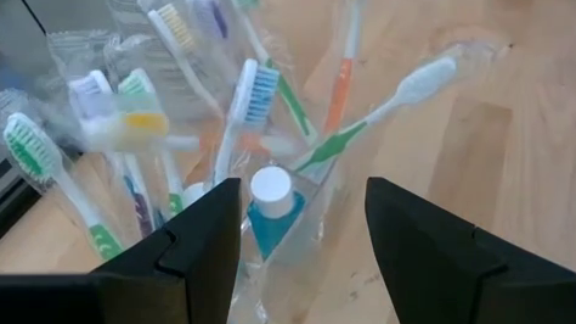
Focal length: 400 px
Suppose the toothbrush at (37, 155) is dragged straight away from the white cap at (271, 180). Which way does it move in the camera's view, left or right?
Left.

A guess about which side of the toothbrush at (37, 155) the white cap at (271, 180) is on turned out incorrect. Which side was guessed, right or left?
Left.

